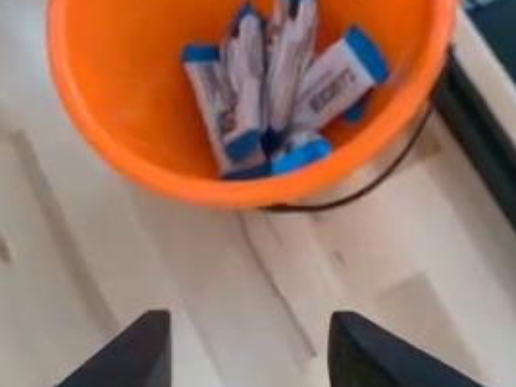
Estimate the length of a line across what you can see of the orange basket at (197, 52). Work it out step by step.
True size: about 16.1 cm
Edge pixels: (49, 52), (445, 52)
Size in pixels = 445 - 49 = 396 px
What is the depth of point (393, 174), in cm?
36.1
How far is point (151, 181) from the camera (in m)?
0.253
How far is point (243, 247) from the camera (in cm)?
37.6
